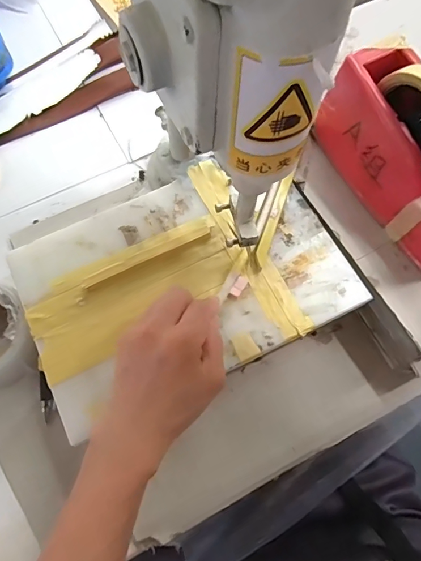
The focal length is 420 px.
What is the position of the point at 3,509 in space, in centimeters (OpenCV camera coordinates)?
(-19.1, 21.1, 37.2)

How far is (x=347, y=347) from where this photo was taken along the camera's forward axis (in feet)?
1.453

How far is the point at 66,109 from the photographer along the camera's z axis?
0.533 m

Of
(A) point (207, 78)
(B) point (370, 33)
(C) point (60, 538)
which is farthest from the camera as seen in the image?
(B) point (370, 33)

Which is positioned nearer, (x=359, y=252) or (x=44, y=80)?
(x=359, y=252)

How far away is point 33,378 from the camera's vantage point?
0.395 m

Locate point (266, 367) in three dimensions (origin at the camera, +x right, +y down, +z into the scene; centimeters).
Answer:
(5.6, 9.0, 43.4)

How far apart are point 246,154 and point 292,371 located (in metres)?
0.253

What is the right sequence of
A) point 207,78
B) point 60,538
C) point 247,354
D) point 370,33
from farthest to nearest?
1. point 370,33
2. point 247,354
3. point 60,538
4. point 207,78

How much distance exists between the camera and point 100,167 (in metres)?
0.519

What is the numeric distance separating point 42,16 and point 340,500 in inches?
30.66

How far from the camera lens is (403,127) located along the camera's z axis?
36.6 cm

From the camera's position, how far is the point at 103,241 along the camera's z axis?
41.2 cm

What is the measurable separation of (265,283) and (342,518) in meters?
0.348

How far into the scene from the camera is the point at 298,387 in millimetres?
428

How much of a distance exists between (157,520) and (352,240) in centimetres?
31.6

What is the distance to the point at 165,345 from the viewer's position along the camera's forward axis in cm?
30.2

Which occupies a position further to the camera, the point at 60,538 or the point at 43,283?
the point at 43,283

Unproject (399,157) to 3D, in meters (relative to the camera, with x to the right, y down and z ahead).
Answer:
(0.160, -0.105, 0.370)

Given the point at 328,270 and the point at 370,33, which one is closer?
the point at 328,270

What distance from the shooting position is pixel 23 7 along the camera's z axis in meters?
0.597

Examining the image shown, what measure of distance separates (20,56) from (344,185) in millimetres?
481

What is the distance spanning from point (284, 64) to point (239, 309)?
235mm
